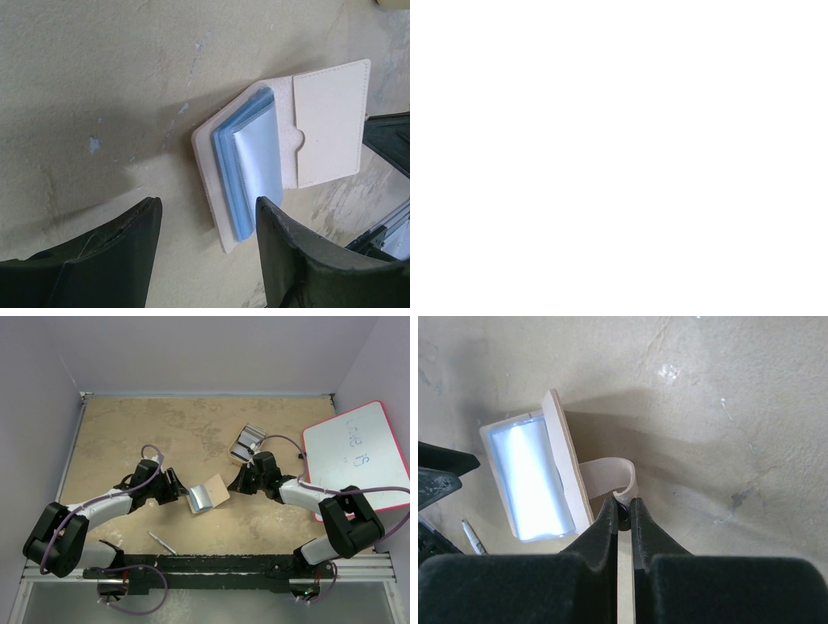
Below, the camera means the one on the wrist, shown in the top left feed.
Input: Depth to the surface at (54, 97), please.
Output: 12.3 centimeters
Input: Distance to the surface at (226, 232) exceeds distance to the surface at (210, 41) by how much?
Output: 3.2 centimeters
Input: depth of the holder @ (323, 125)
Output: 20.7 centimeters
